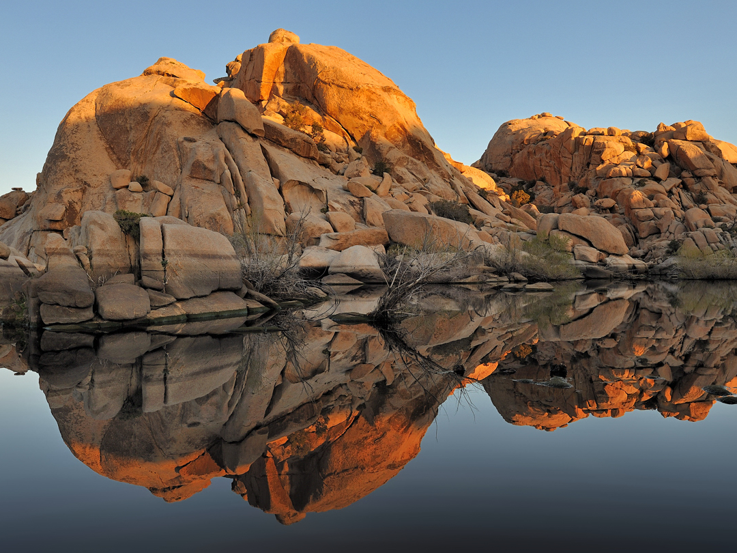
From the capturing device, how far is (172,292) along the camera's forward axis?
582 inches

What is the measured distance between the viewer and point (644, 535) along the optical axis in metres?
3.21

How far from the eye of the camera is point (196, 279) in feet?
49.9

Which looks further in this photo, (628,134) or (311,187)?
(628,134)

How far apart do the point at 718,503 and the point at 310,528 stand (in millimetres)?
2805

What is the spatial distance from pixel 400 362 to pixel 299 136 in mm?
34538

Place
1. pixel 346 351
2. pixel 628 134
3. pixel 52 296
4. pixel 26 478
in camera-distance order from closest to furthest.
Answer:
pixel 26 478 → pixel 346 351 → pixel 52 296 → pixel 628 134

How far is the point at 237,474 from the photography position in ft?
14.0

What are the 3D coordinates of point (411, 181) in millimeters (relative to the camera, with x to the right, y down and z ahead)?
(3576, -7953, 44275)

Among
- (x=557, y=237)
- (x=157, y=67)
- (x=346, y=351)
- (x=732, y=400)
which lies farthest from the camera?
(x=157, y=67)

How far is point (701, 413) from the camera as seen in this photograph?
5826mm

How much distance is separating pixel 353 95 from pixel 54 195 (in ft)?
79.8

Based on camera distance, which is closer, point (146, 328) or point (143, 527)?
point (143, 527)

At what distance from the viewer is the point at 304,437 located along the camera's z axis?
16.7ft

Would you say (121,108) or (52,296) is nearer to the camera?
(52,296)

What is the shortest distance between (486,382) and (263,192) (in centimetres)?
2804

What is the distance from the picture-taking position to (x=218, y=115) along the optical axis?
38657 mm

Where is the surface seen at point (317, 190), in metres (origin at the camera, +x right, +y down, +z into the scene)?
(-3.48, -5.88, 36.52)

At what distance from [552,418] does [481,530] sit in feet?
8.87

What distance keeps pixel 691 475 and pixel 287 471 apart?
3.21 m

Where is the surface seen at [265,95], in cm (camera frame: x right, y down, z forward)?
(-919, -1618, 4781)

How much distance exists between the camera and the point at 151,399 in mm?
6485

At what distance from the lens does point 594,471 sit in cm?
425
